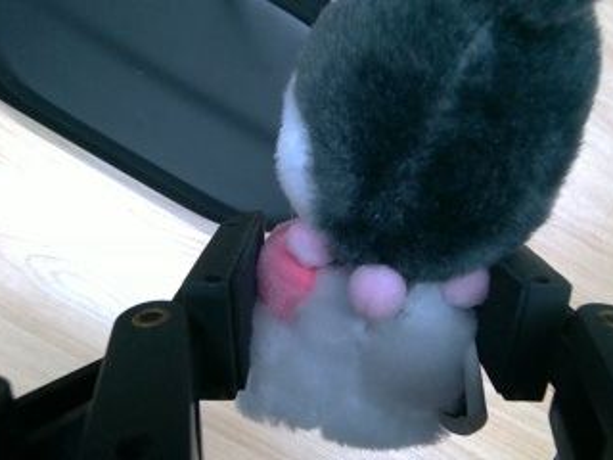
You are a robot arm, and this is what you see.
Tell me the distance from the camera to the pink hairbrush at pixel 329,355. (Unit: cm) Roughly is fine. No pink hairbrush visible
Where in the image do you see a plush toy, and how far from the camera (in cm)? 416,192, 7 centimeters
